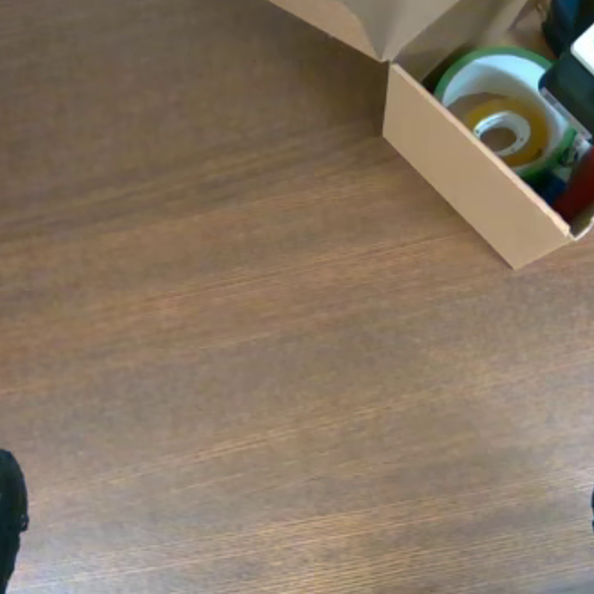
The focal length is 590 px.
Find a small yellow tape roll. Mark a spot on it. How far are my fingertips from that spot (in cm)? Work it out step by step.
Where the fingertips would meet: pixel (310, 477), depth ≈ 9.5 cm
Small yellow tape roll: pixel (504, 114), depth ≈ 40.3 cm
Forward = object depth − fingertip depth = 40.3 − 9.5 = 30.8 cm
Right of the fingertips ≈ 13.0 cm
Down from the fingertips ≈ -14.1 cm
Distance = √(forward² + right² + down²) = √(30.8² + 13.0² + (-14.1)²) = 36.3 cm
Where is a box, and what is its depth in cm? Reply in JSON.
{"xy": [416, 0], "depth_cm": 33.0}
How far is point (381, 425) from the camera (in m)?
0.388
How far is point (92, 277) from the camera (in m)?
0.419
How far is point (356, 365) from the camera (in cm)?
39.6
